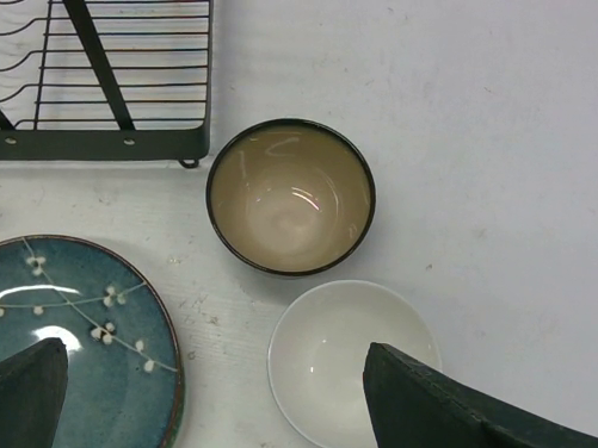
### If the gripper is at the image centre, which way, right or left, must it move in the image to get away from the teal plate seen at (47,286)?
right

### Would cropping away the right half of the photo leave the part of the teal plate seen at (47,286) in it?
yes

